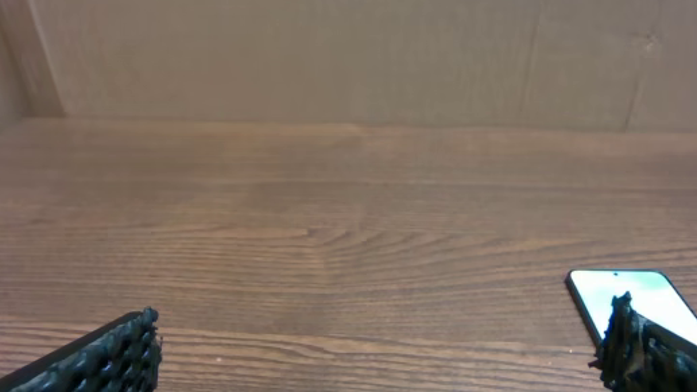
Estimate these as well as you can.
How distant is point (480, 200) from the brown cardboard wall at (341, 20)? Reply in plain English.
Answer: Roughly 29.3 centimeters.
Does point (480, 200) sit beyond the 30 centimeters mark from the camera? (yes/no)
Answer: yes
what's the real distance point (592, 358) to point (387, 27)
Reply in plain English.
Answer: roughly 43.7 centimeters
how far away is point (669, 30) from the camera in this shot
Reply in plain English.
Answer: Around 51.7 centimeters.
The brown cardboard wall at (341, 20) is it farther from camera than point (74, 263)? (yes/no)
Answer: yes
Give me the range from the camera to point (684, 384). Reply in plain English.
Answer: Approximately 7.1 centimeters.
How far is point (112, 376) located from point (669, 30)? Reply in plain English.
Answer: Just about 66.5 centimeters.
